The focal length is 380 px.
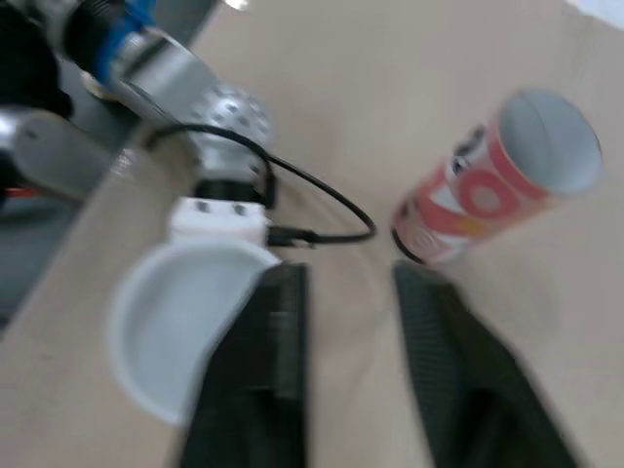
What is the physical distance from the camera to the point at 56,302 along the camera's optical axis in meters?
0.263

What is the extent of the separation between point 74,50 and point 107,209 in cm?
11.4

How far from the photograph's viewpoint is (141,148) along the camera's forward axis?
313 millimetres

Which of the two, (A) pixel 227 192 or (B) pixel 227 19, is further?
(B) pixel 227 19

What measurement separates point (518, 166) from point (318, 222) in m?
0.159

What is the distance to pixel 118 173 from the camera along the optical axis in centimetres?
30.3

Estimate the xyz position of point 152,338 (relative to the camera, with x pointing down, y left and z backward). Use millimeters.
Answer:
(38, 60, -141)

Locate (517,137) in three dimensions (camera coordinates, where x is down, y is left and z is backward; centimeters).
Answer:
(-5.2, -10.9, -20.3)

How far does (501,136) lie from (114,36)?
257mm

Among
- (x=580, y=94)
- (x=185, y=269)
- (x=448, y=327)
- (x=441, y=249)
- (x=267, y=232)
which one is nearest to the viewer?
(x=448, y=327)

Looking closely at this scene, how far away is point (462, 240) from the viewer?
0.275 metres

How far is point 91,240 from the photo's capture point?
0.924 feet

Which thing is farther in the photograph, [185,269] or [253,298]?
[185,269]

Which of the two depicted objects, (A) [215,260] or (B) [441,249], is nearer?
(A) [215,260]

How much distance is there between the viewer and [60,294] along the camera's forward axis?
0.265m

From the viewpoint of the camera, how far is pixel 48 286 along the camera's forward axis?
10.45 inches

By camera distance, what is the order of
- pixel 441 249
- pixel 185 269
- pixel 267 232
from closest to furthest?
1. pixel 185 269
2. pixel 267 232
3. pixel 441 249

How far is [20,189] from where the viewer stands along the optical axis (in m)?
0.474

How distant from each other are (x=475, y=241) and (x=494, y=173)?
7.4 centimetres

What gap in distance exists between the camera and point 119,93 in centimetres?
26.8

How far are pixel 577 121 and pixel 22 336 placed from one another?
369mm

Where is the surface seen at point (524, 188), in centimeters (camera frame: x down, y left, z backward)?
(-2.6, -11.5, -20.7)

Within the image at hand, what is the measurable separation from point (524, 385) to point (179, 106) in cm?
26.2
